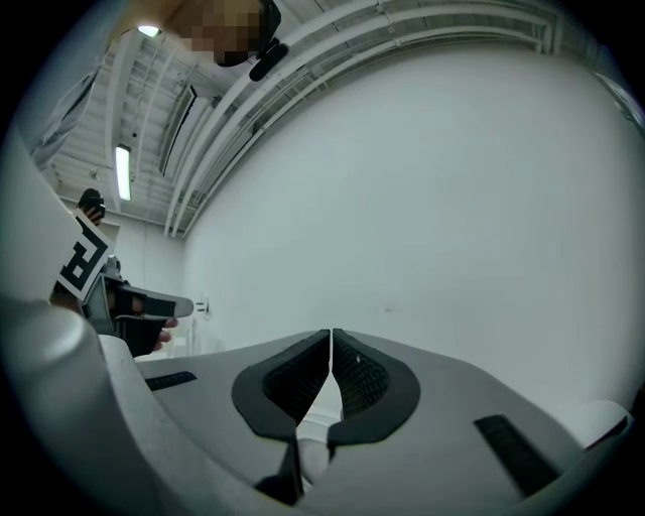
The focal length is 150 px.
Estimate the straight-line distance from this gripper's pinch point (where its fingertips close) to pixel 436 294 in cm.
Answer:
40.6

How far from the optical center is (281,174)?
2.865ft

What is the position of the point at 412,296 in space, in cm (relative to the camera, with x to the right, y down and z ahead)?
(24.3, 11.3, 40.1)

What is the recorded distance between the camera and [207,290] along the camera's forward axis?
1.313 metres

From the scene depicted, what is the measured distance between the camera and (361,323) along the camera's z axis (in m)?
0.469

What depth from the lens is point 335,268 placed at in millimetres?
557

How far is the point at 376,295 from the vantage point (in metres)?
0.459

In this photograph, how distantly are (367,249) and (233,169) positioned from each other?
6.198 ft

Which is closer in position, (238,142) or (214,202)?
(238,142)

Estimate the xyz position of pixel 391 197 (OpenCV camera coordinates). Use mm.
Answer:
(217, -209, 483)

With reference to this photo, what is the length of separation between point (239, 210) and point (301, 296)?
0.974 m

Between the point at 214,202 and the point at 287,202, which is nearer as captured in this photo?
the point at 287,202

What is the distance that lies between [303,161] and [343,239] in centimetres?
55.9

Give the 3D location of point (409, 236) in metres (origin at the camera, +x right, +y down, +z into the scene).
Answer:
(0.249, -0.065, 0.434)

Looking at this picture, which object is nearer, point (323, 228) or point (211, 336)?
point (323, 228)

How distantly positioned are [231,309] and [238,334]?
185 mm

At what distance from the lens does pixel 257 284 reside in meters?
0.812

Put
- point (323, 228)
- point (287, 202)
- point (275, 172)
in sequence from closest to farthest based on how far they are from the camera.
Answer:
point (323, 228) → point (287, 202) → point (275, 172)

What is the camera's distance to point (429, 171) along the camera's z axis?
41.9 centimetres

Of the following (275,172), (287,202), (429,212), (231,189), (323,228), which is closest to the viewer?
(429,212)

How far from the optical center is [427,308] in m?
0.373

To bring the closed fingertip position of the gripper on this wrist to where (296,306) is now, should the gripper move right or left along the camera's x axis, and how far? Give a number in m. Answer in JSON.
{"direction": "left", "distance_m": 0.128}

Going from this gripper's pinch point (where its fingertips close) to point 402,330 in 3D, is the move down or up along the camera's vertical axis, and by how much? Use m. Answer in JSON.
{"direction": "down", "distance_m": 0.160}

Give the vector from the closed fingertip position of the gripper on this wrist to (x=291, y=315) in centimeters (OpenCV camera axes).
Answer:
(-15.3, 20.3, 52.9)

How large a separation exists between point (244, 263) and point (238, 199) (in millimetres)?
659

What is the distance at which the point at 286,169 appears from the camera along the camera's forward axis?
85.6 centimetres

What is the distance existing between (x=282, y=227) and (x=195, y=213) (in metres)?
2.400
